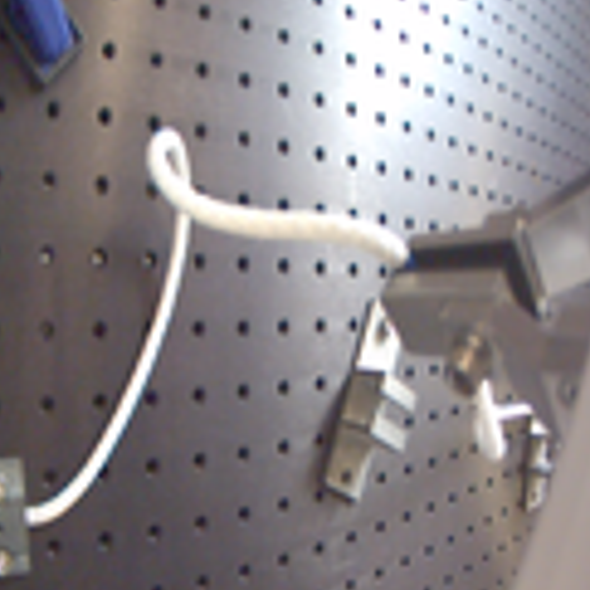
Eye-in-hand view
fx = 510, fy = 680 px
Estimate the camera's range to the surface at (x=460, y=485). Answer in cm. 36.5 cm
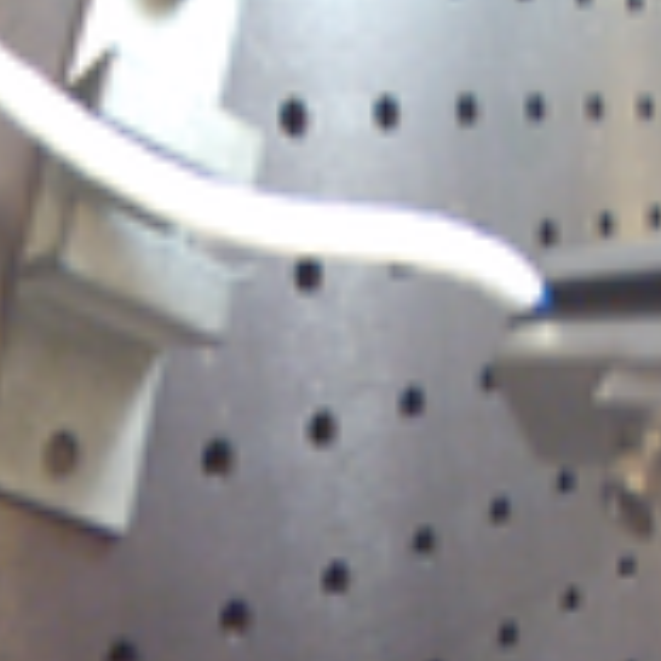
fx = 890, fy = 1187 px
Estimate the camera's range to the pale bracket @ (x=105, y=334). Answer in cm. 15.8 cm
